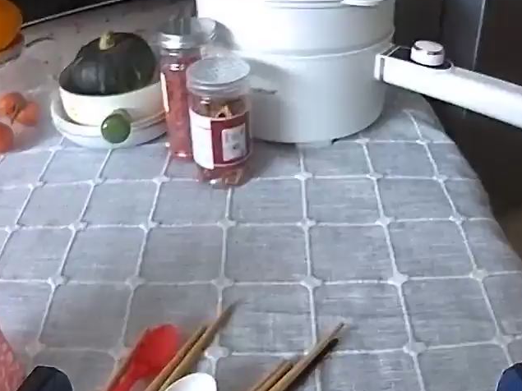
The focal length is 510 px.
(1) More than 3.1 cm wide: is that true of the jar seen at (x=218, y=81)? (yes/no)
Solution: Yes
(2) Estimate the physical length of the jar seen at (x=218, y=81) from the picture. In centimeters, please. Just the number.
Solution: 12.5
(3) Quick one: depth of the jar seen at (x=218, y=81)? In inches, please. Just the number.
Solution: 16.9
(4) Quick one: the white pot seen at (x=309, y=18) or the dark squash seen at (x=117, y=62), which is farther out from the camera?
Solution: dark squash
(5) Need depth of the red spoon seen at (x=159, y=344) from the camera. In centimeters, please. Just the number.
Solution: 34.9
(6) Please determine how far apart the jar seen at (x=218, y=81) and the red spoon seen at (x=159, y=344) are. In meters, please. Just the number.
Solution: 0.229
